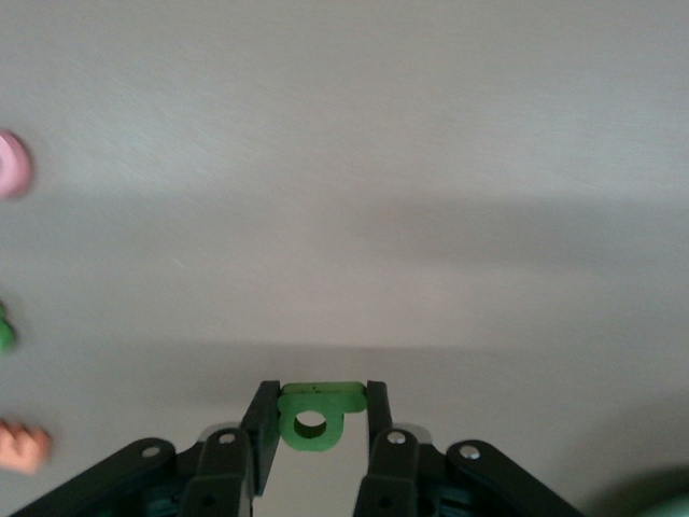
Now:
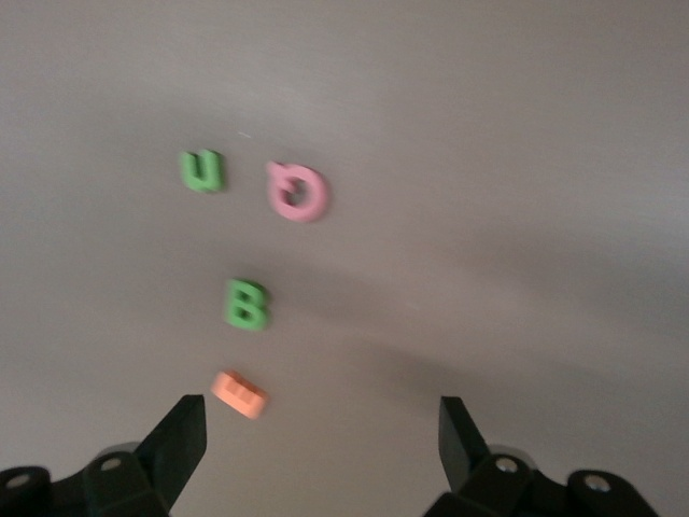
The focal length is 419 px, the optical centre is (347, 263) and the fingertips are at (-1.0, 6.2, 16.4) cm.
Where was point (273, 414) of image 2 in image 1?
[64, 457]
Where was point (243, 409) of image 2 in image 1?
[20, 466]
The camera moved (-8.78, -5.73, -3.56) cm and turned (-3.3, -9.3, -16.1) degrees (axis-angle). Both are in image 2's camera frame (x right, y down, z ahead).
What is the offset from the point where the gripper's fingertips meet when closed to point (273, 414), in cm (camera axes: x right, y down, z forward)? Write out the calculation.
In image 1: (64, 457)
Lens distortion: small
Corrected for the turn = (64, 457) rotated by (3.3, 9.3, 16.1) degrees = (124, 345)
Shift in x = 124 − 273 = -149 px
Pixels from centre = 124 − 347 = -223 px
Depth = (focal length × move right − pixels from centre × move ahead) / shift = (419 × (-8.78) − (-223) × (-3.56)) / (-149) = (-3678.82 − 793.88) / (-149) = -4472.7 / (-149) = 30.0 cm
Right of the camera = (x − centre x) × depth / focal length = (273 − 347) × 30.0 / 419 = -5.3 cm
Down from the camera = (y − centre y) × depth / focal length = (414 − 263) × 30.0 / 419 = 10.8 cm
From the fingertips = (right, down, depth) − fingertips = (-5.3, 10.8, 30.0) − (-1.0, 6.2, 16.4) = (-4.3, 4.6, 13.6) cm
Between the fingers? no
